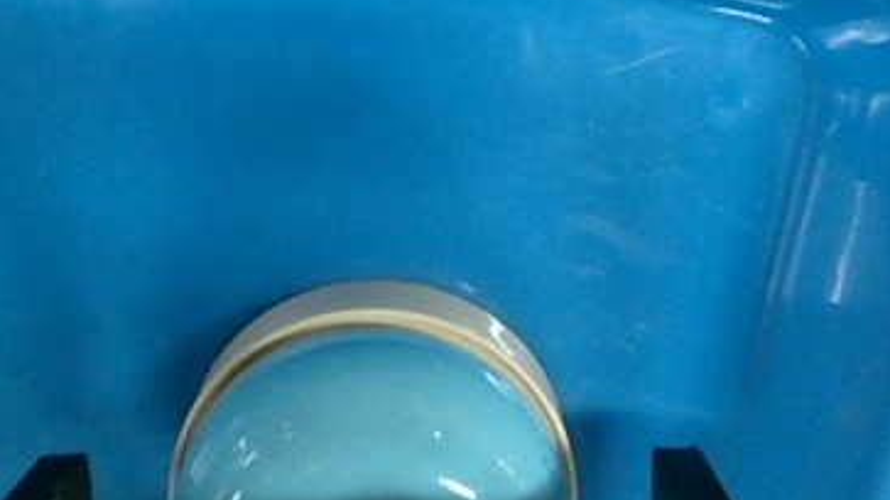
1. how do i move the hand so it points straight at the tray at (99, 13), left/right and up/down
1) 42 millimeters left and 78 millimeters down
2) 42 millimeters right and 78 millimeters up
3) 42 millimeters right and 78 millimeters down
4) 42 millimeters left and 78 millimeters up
4
